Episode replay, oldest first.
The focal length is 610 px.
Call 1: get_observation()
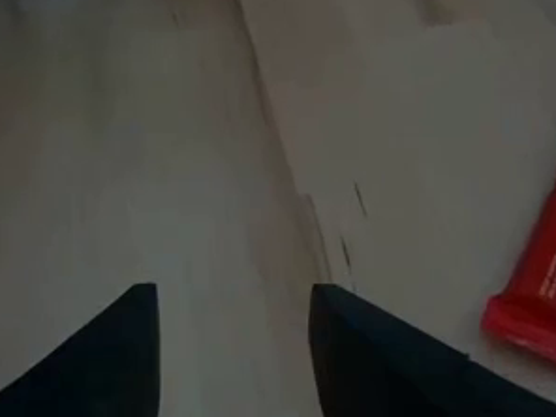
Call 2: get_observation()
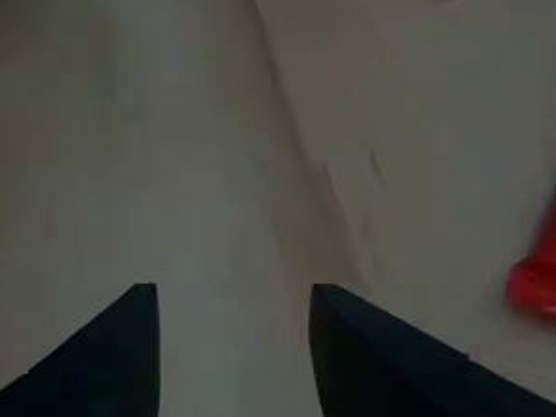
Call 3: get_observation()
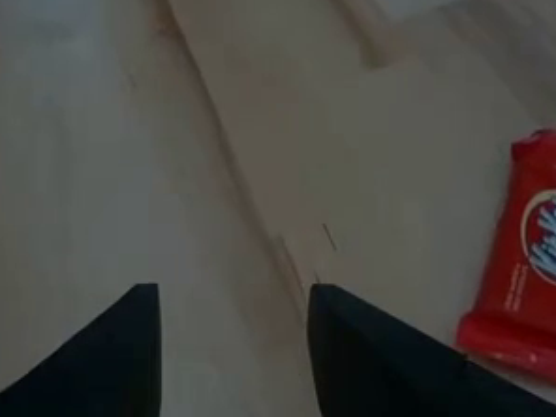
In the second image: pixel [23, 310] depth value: 8.0 inches
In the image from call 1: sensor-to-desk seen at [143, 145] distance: 9.5 inches
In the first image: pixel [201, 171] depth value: 9.2 inches
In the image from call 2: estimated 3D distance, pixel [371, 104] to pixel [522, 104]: 2.0 inches
